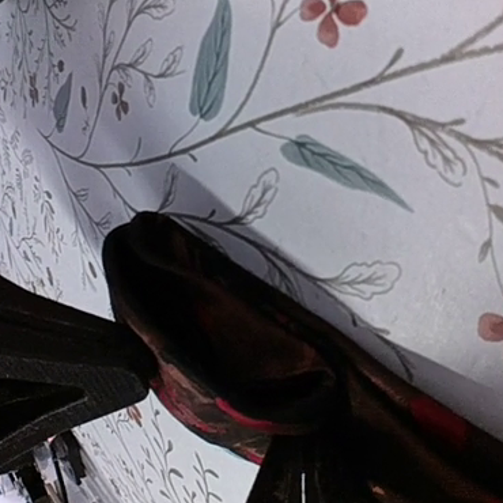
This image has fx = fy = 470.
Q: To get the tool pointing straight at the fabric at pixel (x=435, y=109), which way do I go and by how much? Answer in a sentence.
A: Depth aside, aligning with the fabric at pixel (x=435, y=109) needs a move of 20mm to the right and 73mm up.
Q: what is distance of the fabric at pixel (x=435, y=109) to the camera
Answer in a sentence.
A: The range from the camera to the fabric at pixel (x=435, y=109) is 67mm.
